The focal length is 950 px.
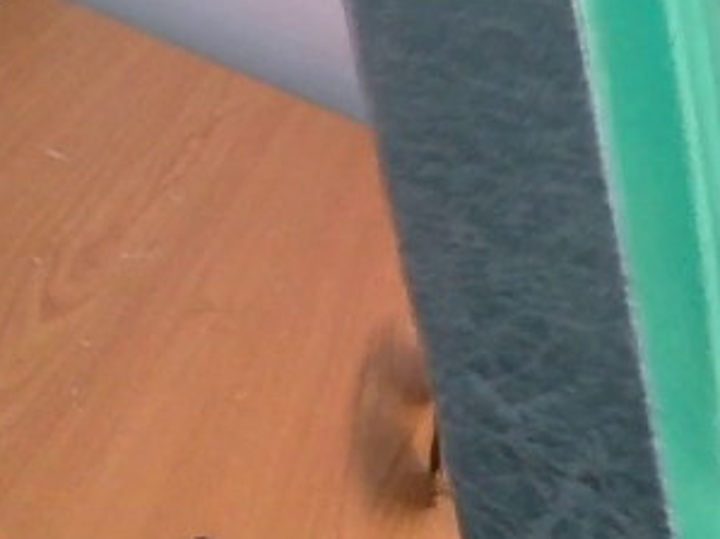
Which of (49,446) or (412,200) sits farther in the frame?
(49,446)

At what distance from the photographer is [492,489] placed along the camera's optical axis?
0.252 ft

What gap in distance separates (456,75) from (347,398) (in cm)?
48.7

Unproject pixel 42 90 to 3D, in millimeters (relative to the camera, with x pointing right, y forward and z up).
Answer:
(-220, 694, 126)

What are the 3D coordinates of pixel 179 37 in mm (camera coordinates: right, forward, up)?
(-158, 863, 207)

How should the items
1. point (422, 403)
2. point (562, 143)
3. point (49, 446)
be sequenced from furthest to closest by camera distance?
point (422, 403) > point (49, 446) > point (562, 143)

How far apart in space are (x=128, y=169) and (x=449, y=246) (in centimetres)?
60.5

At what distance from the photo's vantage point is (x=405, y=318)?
0.627 metres

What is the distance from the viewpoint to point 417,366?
59.3 cm

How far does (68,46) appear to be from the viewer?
2.473 feet

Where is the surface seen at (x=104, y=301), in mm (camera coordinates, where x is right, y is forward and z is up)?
(-141, 550, -18)

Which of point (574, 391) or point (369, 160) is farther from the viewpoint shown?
point (369, 160)

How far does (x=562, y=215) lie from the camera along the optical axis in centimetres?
7.2

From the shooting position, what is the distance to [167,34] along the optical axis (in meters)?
0.864

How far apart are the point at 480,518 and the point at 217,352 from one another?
47.9 cm

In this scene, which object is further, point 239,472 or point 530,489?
point 239,472

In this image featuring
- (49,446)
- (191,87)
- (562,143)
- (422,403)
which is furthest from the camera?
(191,87)

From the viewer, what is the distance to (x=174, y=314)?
55.9 centimetres

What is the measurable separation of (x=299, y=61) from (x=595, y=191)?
0.802 m

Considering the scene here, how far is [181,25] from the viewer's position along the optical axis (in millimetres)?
857

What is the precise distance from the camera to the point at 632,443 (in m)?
0.074

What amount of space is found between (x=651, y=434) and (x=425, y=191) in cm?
2.7

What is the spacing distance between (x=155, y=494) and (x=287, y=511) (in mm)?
64
